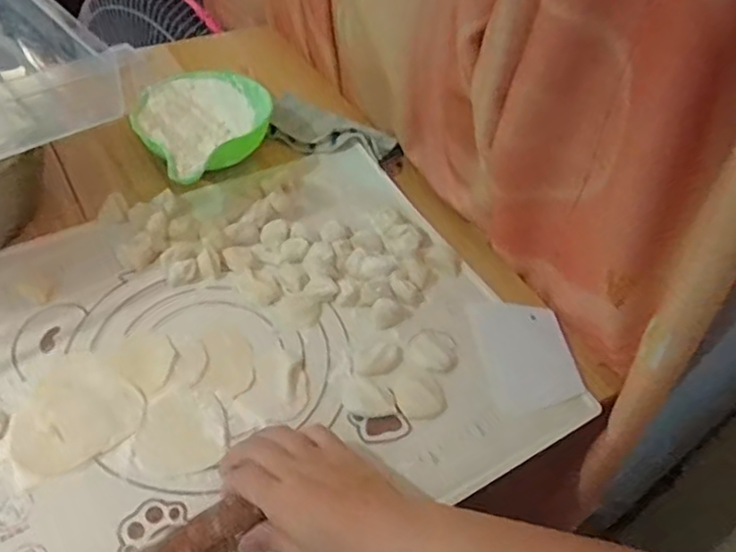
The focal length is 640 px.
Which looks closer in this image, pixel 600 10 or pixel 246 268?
pixel 600 10

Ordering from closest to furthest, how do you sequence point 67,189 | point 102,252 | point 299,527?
point 299,527
point 102,252
point 67,189

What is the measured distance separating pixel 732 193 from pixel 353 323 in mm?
310

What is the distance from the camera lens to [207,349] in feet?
1.737

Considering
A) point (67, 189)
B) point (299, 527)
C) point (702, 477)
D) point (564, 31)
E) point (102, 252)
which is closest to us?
point (299, 527)

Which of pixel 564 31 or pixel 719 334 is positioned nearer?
pixel 564 31

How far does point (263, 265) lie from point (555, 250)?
0.268 meters

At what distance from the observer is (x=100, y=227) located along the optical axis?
24.25 inches

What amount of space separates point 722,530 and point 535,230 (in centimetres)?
52.1

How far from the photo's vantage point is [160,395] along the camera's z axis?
1.621 feet

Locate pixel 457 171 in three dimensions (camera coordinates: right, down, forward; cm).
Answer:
(9.1, -10.6, 65.7)

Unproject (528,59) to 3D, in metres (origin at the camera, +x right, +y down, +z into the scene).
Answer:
(0.117, -0.158, 0.472)

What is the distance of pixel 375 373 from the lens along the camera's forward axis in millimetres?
534

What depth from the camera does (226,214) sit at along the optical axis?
63.6 centimetres

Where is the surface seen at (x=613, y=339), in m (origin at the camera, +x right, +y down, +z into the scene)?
(0.203, 0.053, 0.538)

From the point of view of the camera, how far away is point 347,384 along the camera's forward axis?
1.728 ft

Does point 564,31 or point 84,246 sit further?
point 84,246

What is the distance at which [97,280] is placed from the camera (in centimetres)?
57.1

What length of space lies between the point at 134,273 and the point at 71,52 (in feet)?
0.729

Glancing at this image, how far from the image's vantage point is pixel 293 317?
22.55 inches

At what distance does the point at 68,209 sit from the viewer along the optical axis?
2.126 ft

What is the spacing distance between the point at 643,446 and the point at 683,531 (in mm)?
130

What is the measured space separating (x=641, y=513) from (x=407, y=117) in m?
0.603
